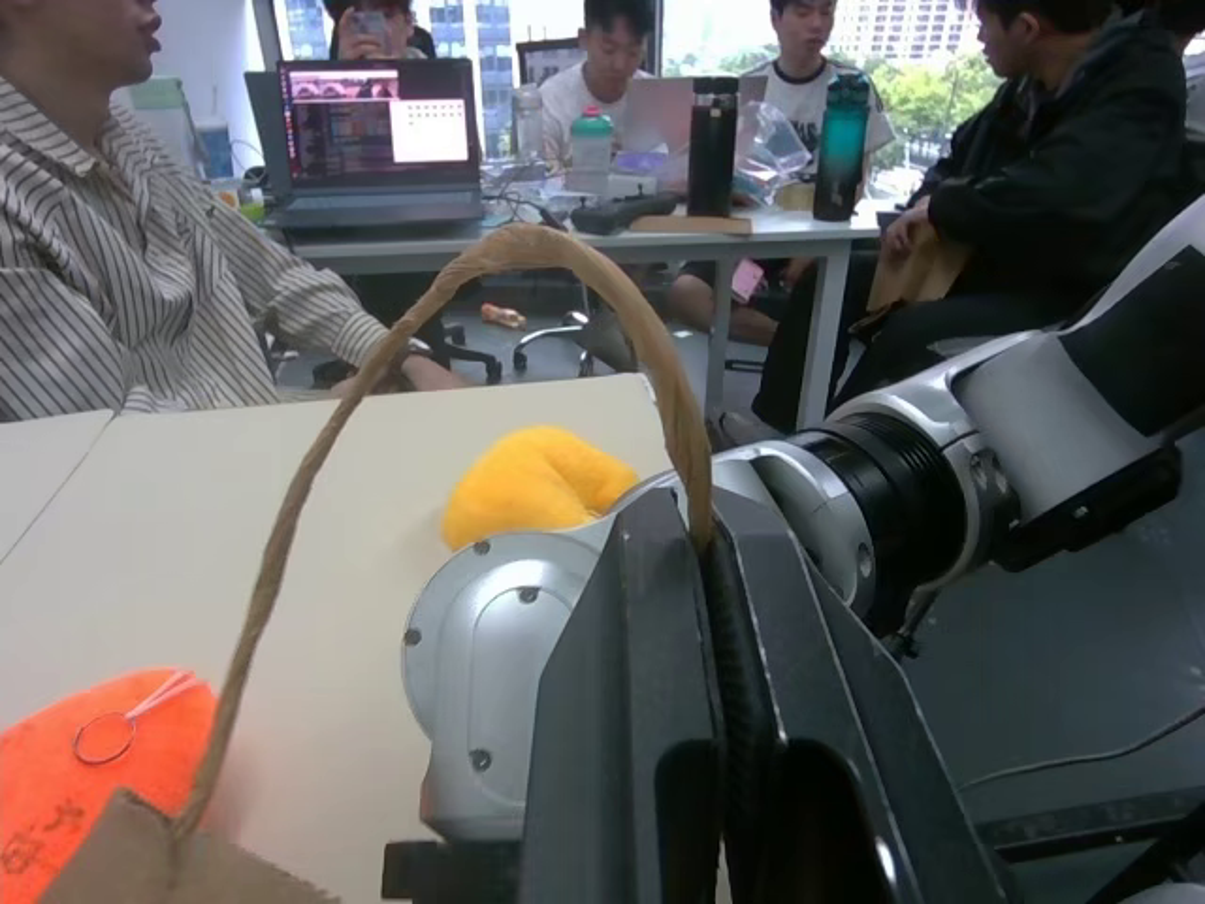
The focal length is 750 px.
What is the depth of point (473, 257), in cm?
10.1
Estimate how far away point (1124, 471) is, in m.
0.221
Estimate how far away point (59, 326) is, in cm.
82.6
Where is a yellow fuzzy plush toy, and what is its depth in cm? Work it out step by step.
Position in the image: (541, 479)
Edge pixels: (453, 496), (623, 465)
Size in pixels = √((623 − 453)² + (496 − 465)²) = 173 px
Real size ≈ 9.8 cm
Distance = focal length × real size ÷ size in pixels = 750 × 9.8 ÷ 173 = 42.5 cm
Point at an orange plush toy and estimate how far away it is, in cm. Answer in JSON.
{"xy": [57, 791], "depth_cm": 25.1}
